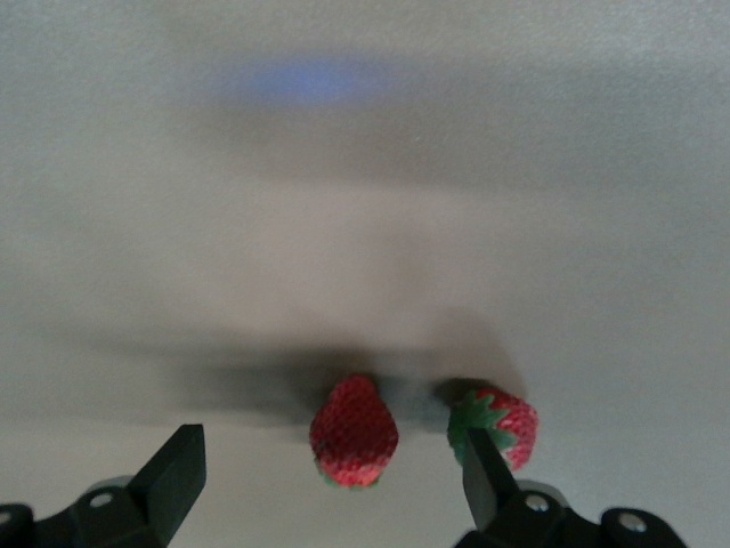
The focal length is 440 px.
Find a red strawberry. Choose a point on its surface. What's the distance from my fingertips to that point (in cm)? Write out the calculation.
Where the fingertips would meet: at (338, 436), depth: about 16.4 cm
Red strawberry: at (354, 433), depth: about 14.7 cm
Ahead = object depth - fingertip depth = 14.7 - 16.4 = -1.7 cm
Right of the fingertips: about 0.6 cm
Down from the fingertips: about -0.7 cm
Straight-line distance = sqrt(ahead^2 + right^2 + down^2) = sqrt((-1.7)^2 + 0.6^2 + (-0.7)^2) = 1.9 cm
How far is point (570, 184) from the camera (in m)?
0.137
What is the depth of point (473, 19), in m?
0.115
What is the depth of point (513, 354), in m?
0.165
